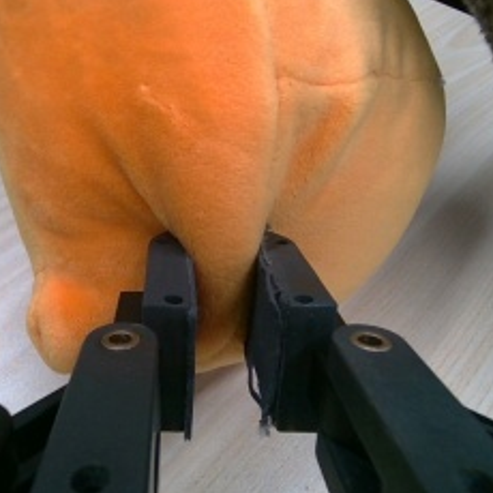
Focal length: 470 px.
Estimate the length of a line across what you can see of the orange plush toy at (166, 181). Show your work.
Real size ≈ 10.8 cm
Endpoints: (5, 181), (427, 181)
Size in the image = 427 - 5 = 422 px
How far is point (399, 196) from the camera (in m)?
0.122
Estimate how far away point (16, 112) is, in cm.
9.3
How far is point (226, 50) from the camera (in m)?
0.081
